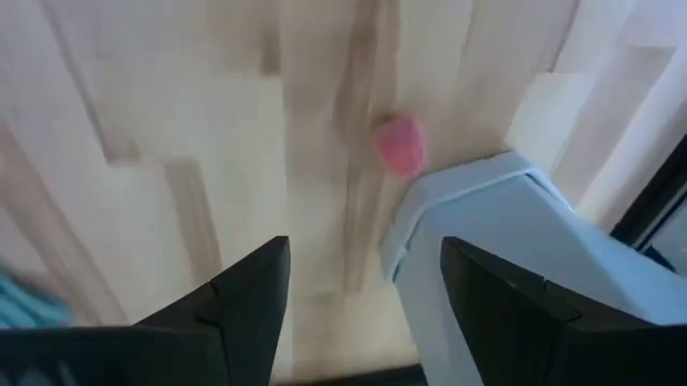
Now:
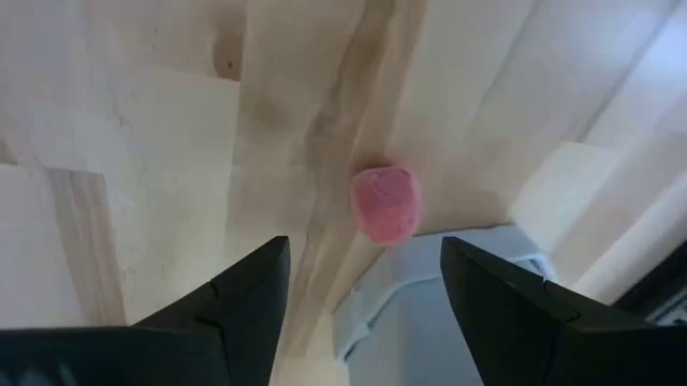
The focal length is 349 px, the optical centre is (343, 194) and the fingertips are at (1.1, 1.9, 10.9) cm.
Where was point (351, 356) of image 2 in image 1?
[397, 276]
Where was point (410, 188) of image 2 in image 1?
[416, 130]
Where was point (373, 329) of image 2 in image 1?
[410, 250]
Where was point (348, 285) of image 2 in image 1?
[387, 222]
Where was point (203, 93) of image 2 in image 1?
[256, 88]
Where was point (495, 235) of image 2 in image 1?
[497, 162]
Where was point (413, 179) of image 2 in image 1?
[417, 124]
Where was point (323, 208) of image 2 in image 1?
[355, 159]
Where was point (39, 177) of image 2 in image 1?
[158, 169]
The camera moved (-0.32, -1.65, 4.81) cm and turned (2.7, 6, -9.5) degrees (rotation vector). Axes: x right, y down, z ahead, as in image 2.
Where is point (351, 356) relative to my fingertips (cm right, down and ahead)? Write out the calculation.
Match in image 1: (397, 276)
Lens distortion: small
With the camera's turn undone = (397, 276) rotated by (-2.7, -6, 9.5) degrees = (345, 298)
Disparity in y = 298 − 356 = -58 px
Pixels from centre = 298 − 194 = 104 px
Depth = (focal length × move down − pixels from centre × move ahead) ÷ disparity = (349 × (-1.65) − 104 × 4.81) ÷ (-58) = (-575.85 − 500.24) ÷ (-58) = -1076.09 ÷ (-58) = 18.6 cm
Right of the camera = (x − centre x) × depth ÷ focal length = (351 − 343) × 18.6 ÷ 349 = 0.4 cm
Down from the camera = (y − centre y) × depth ÷ focal length = (356 − 194) × 18.6 ÷ 349 = 8.6 cm
From the fingertips = (right, down, depth) − fingertips = (0.4, 8.6, 18.6) − (1.1, 1.9, 10.9) = (-0.7, 6.7, 7.7) cm
If I closed now, would that point be between the fingertips? no
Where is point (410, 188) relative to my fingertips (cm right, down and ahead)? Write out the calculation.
Match in image 1: (416, 130)
Lens distortion: small
With the camera's turn undone = (416, 130) rotated by (-2.7, -6, 9.5) degrees = (386, 157)
Disparity in y = 157 − 188 = -31 px
Pixels from centre = 157 − 194 = -37 px
Depth = (focal length × move down − pixels from centre × move ahead) ÷ disparity = (349 × (-1.65) − (-37) × 4.81) ÷ (-31) = (-575.85 − (-177.97)) ÷ (-31) = -397.88 ÷ (-31) = 12.8 cm
Right of the camera = (x − centre x) × depth ÷ focal length = (410 − 343) × 12.8 ÷ 349 = 2.5 cm
Down from the camera = (y − centre y) × depth ÷ focal length = (188 − 194) × 12.8 ÷ 349 = -0.2 cm
From the fingertips = (right, down, depth) − fingertips = (2.5, -0.2, 12.8) − (1.1, 1.9, 10.9) = (1.4, -2.1, 1.9) cm
If I closed now, would that point be between the fingertips? no
